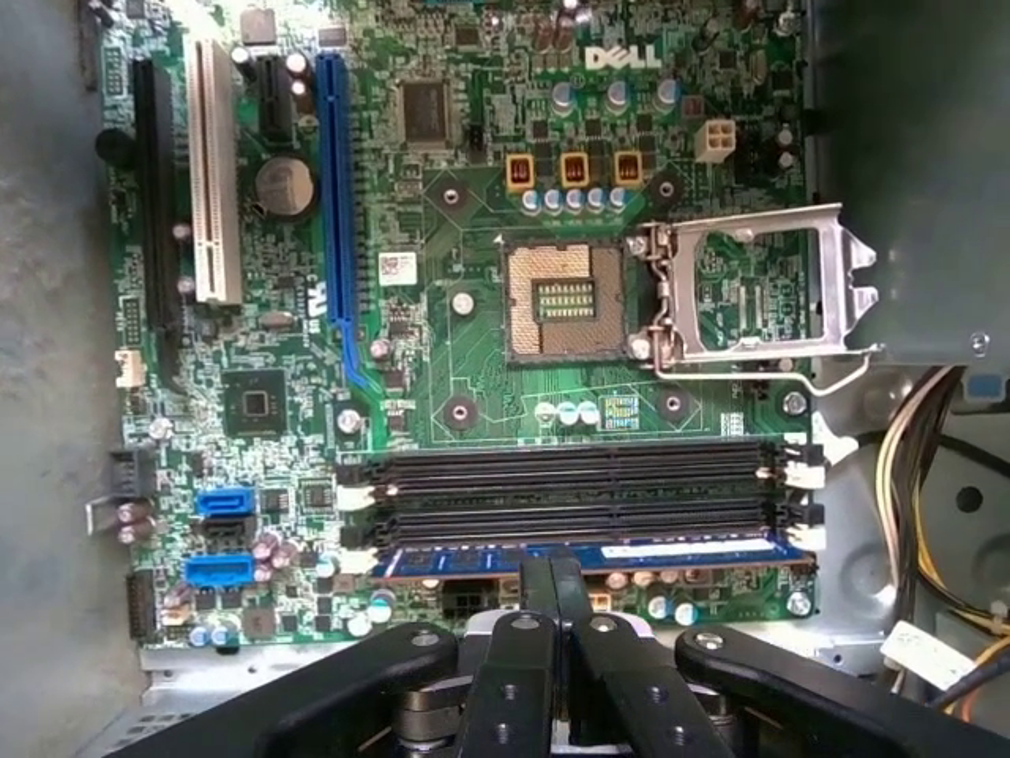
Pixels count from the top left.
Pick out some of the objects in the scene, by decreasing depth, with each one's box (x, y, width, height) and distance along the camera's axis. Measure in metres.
1. blue RAM module: [183, 554, 73, 35], 0.218 m
2. blue RAM module: [196, 486, 60, 32], 0.213 m
3. green motherboard: [99, 0, 715, 647], 0.207 m
4. blue RAM module: [316, 52, 50, 335], 0.207 m
5. blue RAM module: [372, 535, 436, 45], 0.196 m

